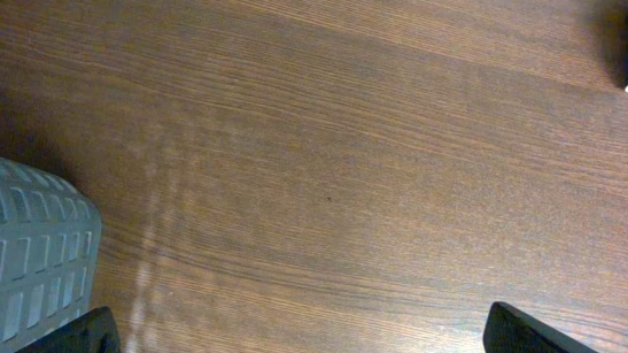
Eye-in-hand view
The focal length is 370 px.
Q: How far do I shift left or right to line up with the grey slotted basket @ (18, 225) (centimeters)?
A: Left: 17.3 centimetres.
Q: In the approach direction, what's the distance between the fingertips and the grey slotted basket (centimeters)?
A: 12.2 centimetres.
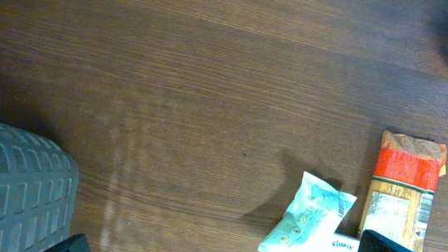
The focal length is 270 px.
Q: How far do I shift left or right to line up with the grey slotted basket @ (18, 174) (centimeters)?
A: Left: 17.3 centimetres.
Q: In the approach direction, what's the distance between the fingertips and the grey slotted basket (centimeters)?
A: 12.2 centimetres.
